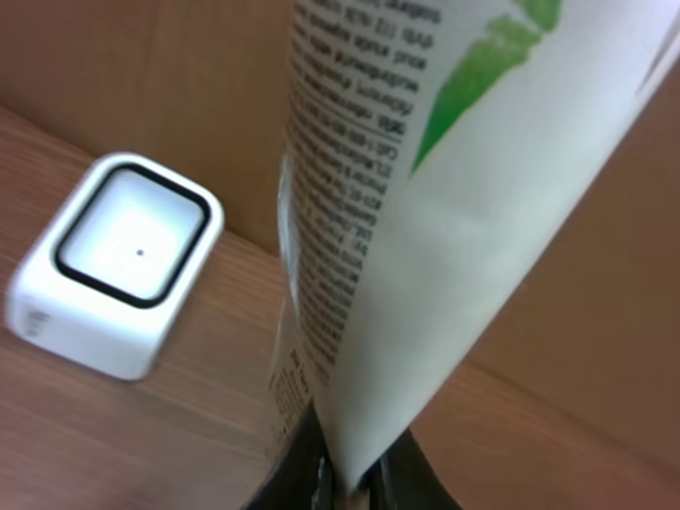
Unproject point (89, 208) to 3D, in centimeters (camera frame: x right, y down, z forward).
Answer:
(-15.7, -2.9, 29.0)

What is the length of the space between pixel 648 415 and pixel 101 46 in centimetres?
61.1

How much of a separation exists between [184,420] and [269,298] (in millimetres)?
123

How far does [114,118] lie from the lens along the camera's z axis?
0.39 m

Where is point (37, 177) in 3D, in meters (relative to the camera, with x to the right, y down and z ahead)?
(-0.241, -0.062, 0.370)

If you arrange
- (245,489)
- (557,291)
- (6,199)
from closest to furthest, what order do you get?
1. (245,489)
2. (6,199)
3. (557,291)

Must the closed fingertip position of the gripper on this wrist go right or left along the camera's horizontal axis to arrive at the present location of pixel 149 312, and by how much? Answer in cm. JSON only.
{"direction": "left", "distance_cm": 11.9}

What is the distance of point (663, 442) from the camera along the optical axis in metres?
0.49

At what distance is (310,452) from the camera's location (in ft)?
0.23

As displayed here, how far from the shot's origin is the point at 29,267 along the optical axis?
27.1cm

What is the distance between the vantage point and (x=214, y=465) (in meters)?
0.31

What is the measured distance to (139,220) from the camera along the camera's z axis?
11.80 inches

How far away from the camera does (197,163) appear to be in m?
0.40

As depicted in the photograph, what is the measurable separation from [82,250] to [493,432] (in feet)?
1.24

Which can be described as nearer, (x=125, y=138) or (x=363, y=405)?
(x=363, y=405)

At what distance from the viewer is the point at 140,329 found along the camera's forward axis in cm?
28.3

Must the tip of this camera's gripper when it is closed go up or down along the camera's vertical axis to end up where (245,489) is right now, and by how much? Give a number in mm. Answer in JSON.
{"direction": "down", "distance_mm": 125}

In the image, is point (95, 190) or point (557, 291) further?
point (557, 291)

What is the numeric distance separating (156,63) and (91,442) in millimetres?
267

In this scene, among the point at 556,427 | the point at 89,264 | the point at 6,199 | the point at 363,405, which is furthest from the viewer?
the point at 556,427

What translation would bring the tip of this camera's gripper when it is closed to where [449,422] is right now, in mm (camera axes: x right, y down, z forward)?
(98, 118, 320)

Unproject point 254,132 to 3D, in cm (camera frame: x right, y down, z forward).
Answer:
(-6.7, -9.6, 36.2)

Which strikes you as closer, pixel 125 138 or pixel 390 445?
pixel 390 445

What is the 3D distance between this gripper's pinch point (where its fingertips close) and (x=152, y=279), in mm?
231

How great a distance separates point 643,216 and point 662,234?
0.89 inches

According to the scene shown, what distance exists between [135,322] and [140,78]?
19.5 centimetres

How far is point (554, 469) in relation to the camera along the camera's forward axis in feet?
1.44
